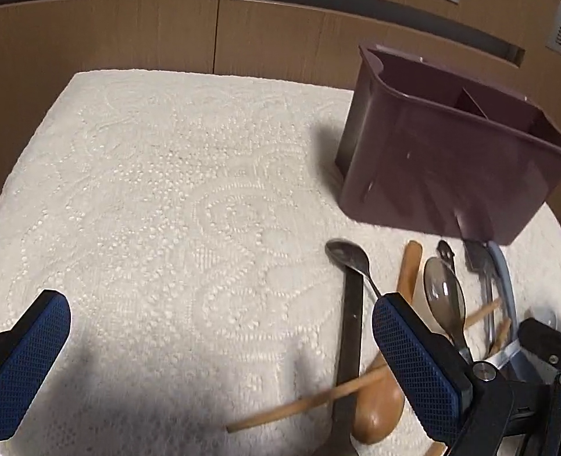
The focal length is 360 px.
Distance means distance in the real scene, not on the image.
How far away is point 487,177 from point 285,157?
165 millimetres

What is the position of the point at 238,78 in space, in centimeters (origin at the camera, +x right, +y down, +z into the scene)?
(-4.5, -17.1, 38.1)

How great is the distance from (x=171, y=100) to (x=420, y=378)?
32.5 cm

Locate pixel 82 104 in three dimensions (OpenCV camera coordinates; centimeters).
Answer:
(-19.3, -12.0, 29.6)

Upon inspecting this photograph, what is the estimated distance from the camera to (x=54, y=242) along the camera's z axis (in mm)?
195

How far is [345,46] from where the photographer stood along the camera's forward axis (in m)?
0.382

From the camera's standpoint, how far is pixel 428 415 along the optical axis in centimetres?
7.7

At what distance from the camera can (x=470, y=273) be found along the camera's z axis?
252mm

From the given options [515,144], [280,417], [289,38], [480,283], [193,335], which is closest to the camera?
[280,417]

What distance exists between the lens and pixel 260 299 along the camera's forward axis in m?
0.205

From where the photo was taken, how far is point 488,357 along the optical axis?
0.667ft

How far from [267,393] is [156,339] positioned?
0.064 metres

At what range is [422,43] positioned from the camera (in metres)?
0.385

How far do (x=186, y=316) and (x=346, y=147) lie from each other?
18.0cm

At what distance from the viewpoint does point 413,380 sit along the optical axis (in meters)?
0.088

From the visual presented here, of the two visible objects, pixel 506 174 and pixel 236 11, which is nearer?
pixel 506 174

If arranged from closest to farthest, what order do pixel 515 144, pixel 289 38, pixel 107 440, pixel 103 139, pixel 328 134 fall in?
1. pixel 107 440
2. pixel 515 144
3. pixel 103 139
4. pixel 328 134
5. pixel 289 38

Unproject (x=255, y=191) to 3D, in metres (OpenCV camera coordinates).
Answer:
(-0.018, -0.027, 0.262)

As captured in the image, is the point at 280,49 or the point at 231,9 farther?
the point at 280,49

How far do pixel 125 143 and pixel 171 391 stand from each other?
20.1 cm

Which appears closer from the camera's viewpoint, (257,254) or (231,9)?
(257,254)

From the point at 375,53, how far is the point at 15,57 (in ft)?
1.380

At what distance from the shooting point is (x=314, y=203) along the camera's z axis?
0.877ft
